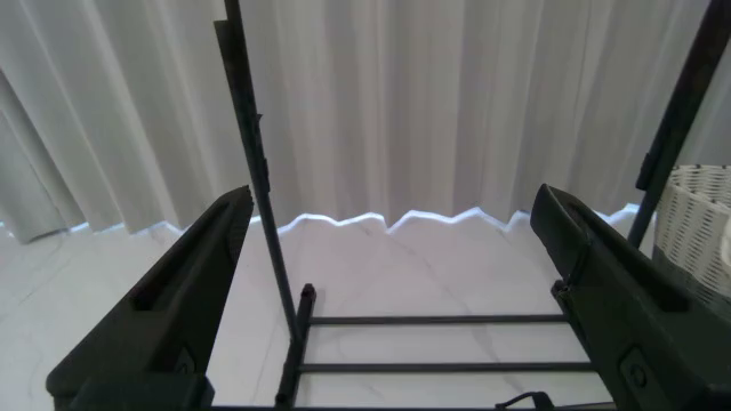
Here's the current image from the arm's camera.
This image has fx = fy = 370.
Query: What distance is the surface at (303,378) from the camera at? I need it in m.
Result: 0.867 meters, roughly.
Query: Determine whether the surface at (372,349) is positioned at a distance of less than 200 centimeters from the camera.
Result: yes
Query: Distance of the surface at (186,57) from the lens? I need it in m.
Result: Somewhere near 1.148 meters.
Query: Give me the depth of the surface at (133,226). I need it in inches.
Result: It's roughly 54.6 inches from the lens.
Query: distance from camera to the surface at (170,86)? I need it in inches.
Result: 47.3 inches, roughly.
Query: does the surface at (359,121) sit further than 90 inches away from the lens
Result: no
